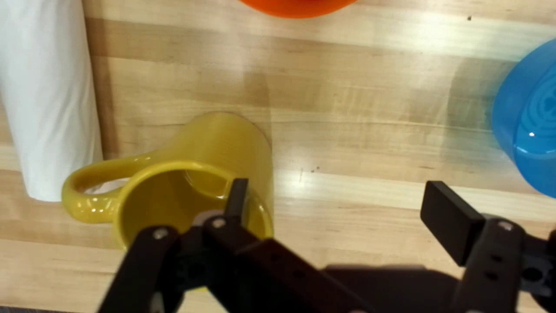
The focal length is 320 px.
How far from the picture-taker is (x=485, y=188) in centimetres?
27.4

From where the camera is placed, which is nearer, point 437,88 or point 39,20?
point 39,20

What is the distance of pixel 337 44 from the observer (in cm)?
23.0

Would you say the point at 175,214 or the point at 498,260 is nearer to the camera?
the point at 498,260

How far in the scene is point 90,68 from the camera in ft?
0.749

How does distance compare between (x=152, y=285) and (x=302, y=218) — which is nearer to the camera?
(x=152, y=285)

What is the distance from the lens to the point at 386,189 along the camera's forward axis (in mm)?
278

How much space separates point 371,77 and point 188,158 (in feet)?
0.492

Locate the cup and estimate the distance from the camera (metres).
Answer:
(233,134), 0.212 metres

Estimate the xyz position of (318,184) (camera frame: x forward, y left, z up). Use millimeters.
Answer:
(279, -35, -23)

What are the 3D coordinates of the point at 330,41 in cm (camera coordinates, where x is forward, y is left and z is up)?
(23.0, -3.7, 8.3)

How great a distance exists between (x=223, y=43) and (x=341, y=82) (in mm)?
92

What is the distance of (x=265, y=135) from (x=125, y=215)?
0.399ft

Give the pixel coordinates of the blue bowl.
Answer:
(521,118)

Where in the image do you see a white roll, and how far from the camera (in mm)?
[48, 95], 209 mm

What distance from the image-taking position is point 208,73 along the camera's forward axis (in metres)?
0.242

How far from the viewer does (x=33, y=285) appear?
0.347 metres

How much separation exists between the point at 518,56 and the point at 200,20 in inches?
9.00

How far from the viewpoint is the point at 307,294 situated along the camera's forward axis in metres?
0.074

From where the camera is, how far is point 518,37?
223 mm
